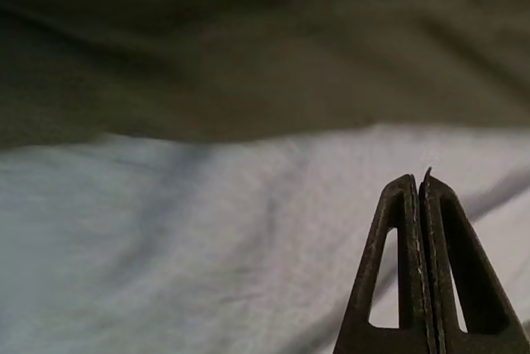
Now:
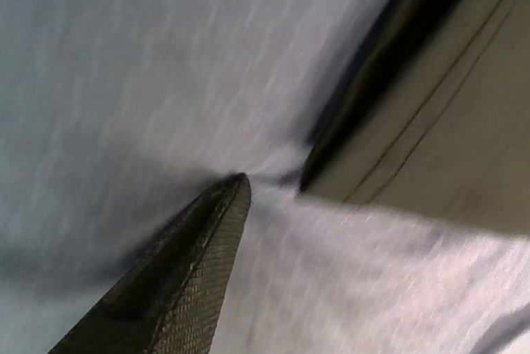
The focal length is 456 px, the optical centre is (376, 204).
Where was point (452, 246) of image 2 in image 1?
[176, 189]
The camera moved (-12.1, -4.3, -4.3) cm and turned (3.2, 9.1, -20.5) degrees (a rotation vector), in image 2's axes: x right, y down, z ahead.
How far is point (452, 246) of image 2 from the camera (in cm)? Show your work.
Match in image 1: (176, 189)
Lens distortion: small
With the camera's turn undone = (176, 189) rotated by (-3.2, -9.1, 20.5) degrees = (101, 126)
Shift in x = 101 - 452 = -351 px
Pixels from centre = 101 - 376 = -275 px
Depth = (focal length · move right - pixels from centre · move ahead) / shift = (456 · (-12.1) - (-275) · (-4.3)) / (-351) = (-5517.6 - 1182.5) / (-351) = -6700.1 / (-351) = 19.1 cm
